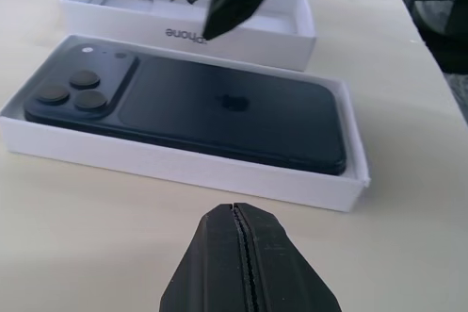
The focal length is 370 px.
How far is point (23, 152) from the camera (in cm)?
18.0
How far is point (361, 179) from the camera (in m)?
0.17
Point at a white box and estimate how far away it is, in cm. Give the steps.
Position in the image: (88, 144)
Endpoints: (21, 88), (362, 149)
Size in pixels = sqrt((362 - 21)**2 + (149 - 88)**2) = 346 px
True size ~ 17.2 cm
Depth = focal length * true size / size in pixels = 370 * 17.2 / 346 = 18.4 cm
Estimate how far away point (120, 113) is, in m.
0.17
